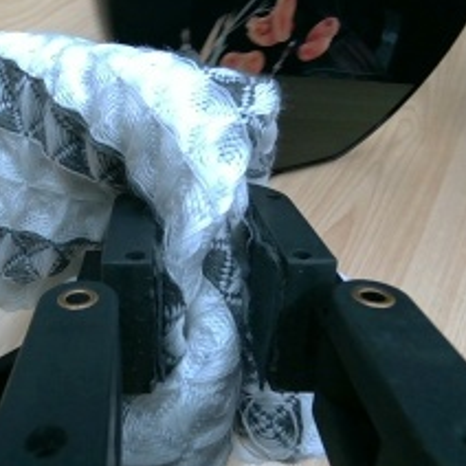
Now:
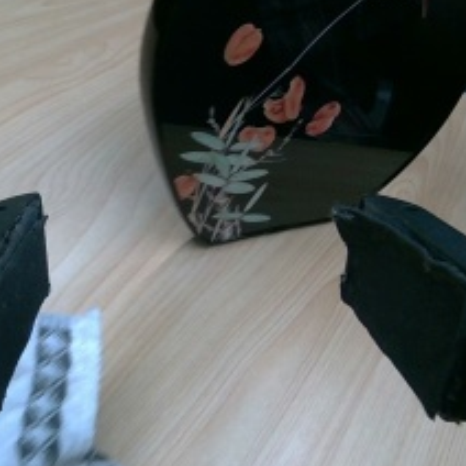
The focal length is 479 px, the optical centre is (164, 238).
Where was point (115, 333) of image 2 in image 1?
hidden
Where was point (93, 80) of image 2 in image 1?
[52, 16]
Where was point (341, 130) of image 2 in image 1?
[343, 50]
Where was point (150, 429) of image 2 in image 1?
hidden
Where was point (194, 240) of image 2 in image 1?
hidden
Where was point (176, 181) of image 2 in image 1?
hidden
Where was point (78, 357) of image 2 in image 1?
hidden
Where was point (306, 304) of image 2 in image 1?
hidden
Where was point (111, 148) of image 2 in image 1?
hidden
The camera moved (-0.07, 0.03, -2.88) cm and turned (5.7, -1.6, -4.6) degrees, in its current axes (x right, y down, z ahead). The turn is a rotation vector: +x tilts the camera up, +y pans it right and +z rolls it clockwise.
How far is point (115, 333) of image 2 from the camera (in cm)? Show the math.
Same point in image 1: hidden, so can't triangulate
Depth by eye ≈ 22.4 cm
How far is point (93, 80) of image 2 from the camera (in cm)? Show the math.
Same point in image 1: (52, 16)
Lens distortion: small
Corrected for the turn = (52, 16) rotated by (-5.7, 1.6, 4.6) degrees = (86, 65)
Disparity in y = 65 - 80 = -15 px
Pixels from centre = 65 - 238 = -173 px
Depth = (focal length · move down - pixels from centre · move ahead) / disparity = (479 · 0.03 - (-173) · (-2.88)) / (-15) = (14.37 - 498.24) / (-15) = -483.87 / (-15) = 32.3 cm
